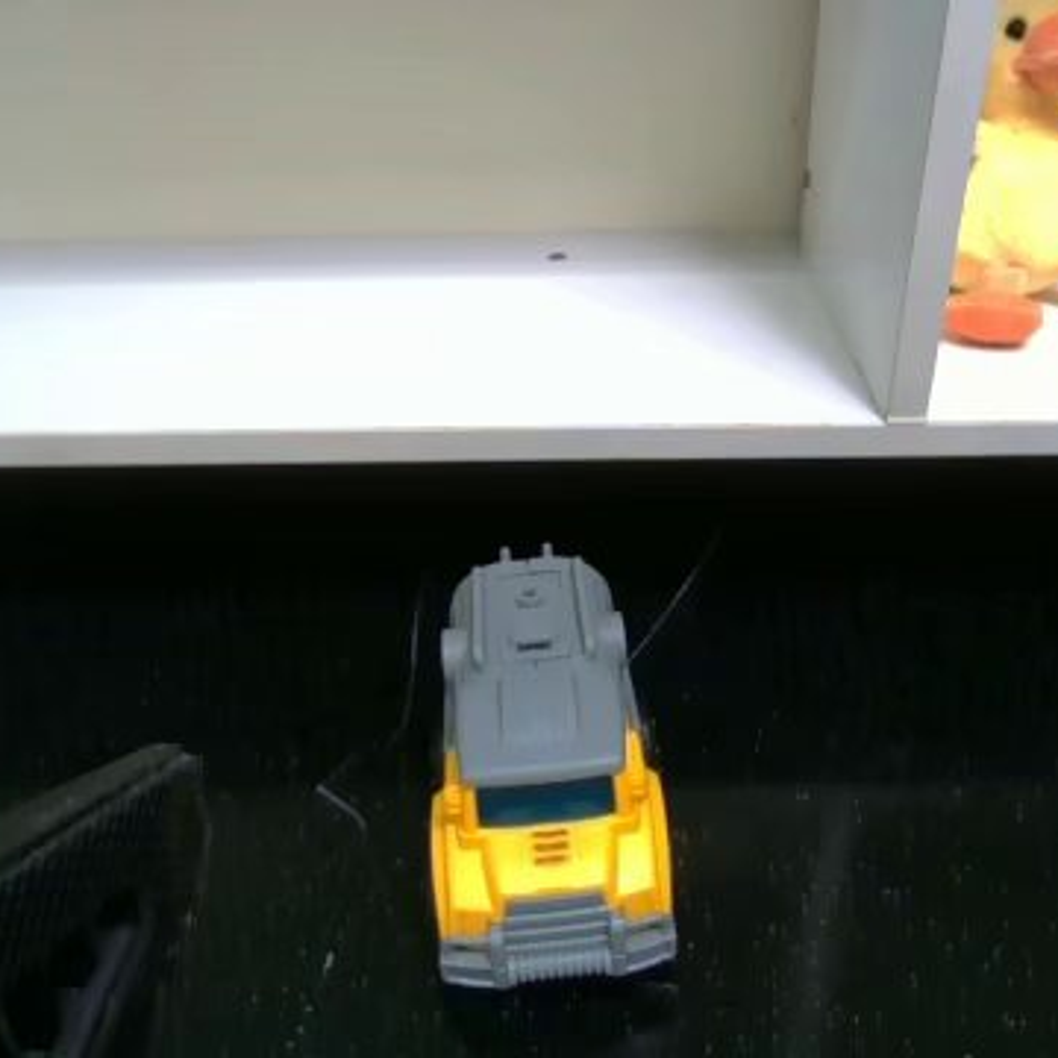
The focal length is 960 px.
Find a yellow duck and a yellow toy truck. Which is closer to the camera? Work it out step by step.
Yellow duck: at (1033, 189), depth: about 33.8 cm
Yellow toy truck: at (551, 841), depth: about 21.6 cm
Depths: 21.6 < 33.8
Answer: yellow toy truck
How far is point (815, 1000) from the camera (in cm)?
23.5
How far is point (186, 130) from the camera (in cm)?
42.9
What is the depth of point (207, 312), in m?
0.379
